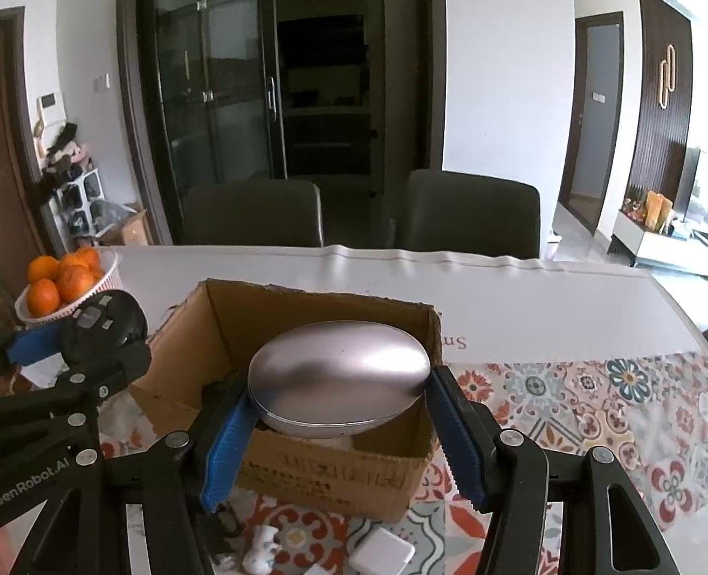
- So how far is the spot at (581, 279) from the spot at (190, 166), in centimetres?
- About 176.3 centimetres, straight-line.
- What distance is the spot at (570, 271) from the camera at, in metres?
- It's roughly 0.598 metres from the lens.
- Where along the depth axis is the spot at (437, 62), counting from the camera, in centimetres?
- Looks like 106.6 centimetres.
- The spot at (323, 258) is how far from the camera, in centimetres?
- Estimated at 64.2 centimetres.
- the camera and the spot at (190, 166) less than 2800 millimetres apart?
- yes
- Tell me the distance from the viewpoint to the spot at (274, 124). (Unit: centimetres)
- About 136.7 centimetres from the camera.
